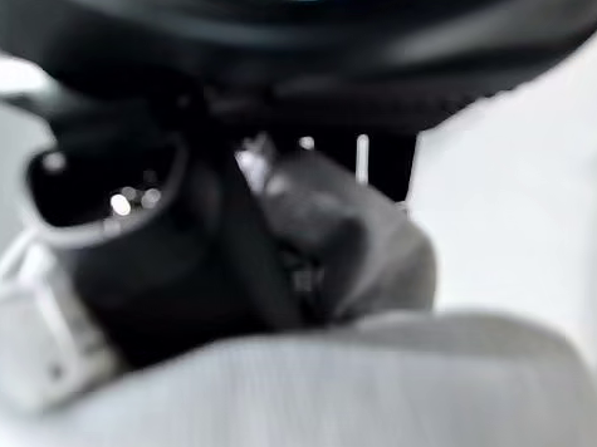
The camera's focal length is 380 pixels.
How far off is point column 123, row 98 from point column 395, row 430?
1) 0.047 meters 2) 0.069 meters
2) 0.069 meters
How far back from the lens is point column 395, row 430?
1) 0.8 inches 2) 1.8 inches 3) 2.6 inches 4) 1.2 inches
3) 2.6 inches
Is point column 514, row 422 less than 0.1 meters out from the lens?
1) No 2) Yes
2) Yes
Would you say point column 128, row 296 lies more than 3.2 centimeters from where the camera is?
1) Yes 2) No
1) Yes
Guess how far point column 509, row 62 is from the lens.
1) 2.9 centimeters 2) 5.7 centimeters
2) 5.7 centimeters
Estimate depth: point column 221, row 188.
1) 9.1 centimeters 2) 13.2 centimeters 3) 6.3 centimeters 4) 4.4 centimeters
3) 6.3 centimeters
